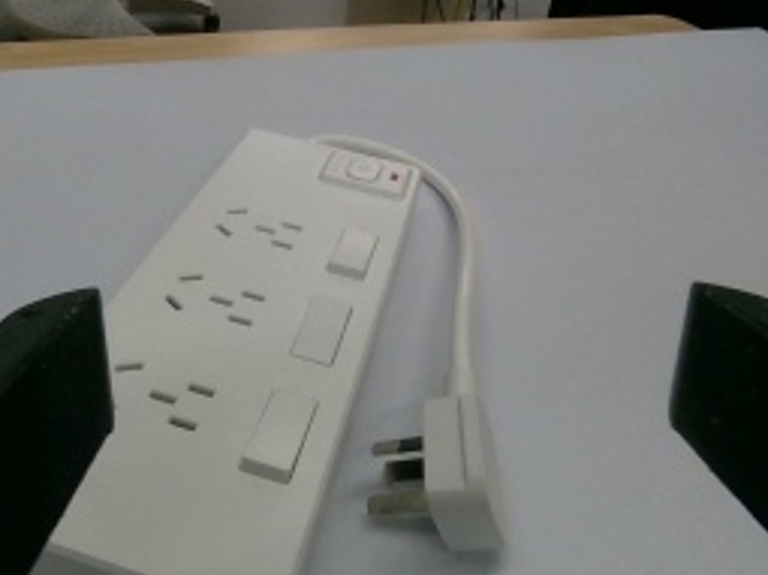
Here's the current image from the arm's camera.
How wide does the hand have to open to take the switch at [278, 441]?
1.3 cm
